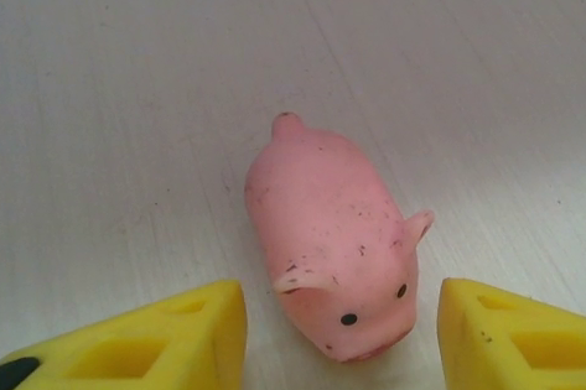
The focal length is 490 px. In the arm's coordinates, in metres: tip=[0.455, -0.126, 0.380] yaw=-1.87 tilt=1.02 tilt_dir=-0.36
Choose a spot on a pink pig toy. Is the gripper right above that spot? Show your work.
Pink pig toy: pixel (337, 240)
Going straight down, the gripper lands at: (342, 304)
Offset right in the image ≈ -0.002 m
Offset up in the image ≈ 0.008 m
Image right, in the arm's axes = (cos(yaw), sin(yaw)) = (cos(-1.87), sin(-1.87)) = (-0.295, -0.956)
Image up, in the arm's axes = (-sin(yaw), cos(yaw)) = (0.956, -0.295)
Move = offset right × image right + offset up × image up = -0.002 × (-0.295, -0.956) + 0.008 × (0.956, -0.295) = (0.008, 0.000) m
Goal = tip + move = (0.455, -0.126) + (0.008, 0.000) = (0.463, -0.126) m
Length of the move = √(0.008² + 0.000²) = 0.008 m
Lined up (within 0.02 m)? 0.008 < 0.02, so yes
